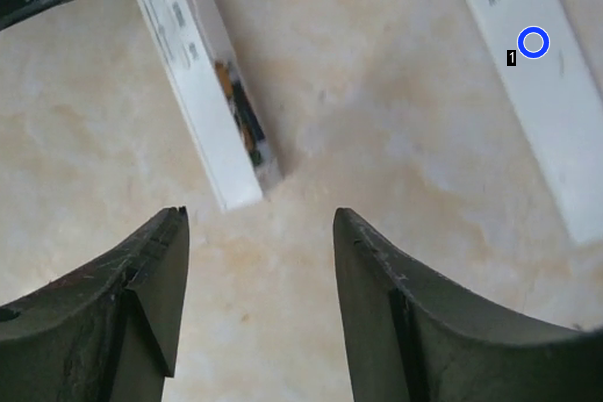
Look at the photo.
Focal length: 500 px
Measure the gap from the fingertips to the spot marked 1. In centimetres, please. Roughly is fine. 13
